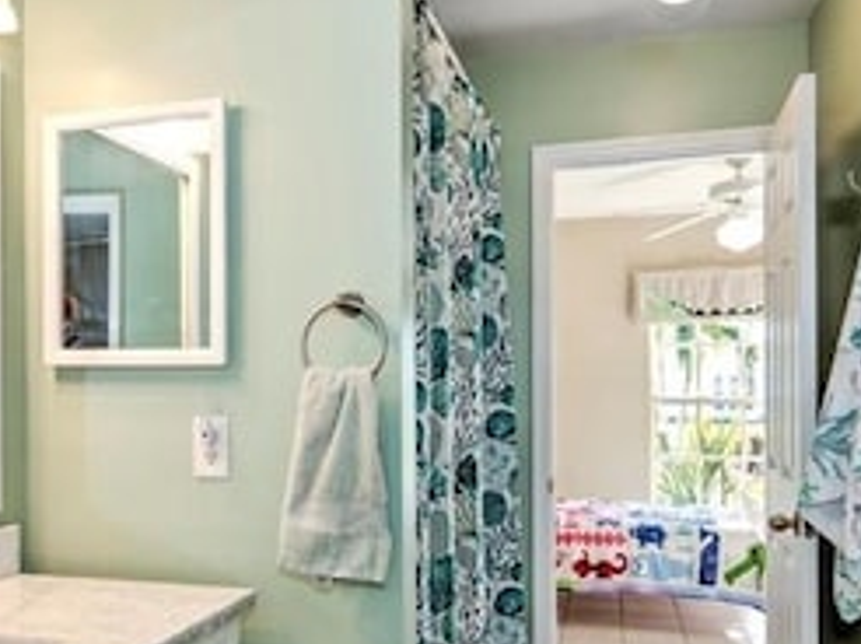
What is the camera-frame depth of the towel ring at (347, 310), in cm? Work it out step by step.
Opposite edges: (300, 333), (388, 333)
Physical span parallel to the image plane ≈ 16.9 cm
Span in the image = 388 - 300 = 88 px
Focal length ≈ 870 px
Distance from the camera = focal length · physical span / span in the image = 870 · 16.9 / 88 = 167.1 cm
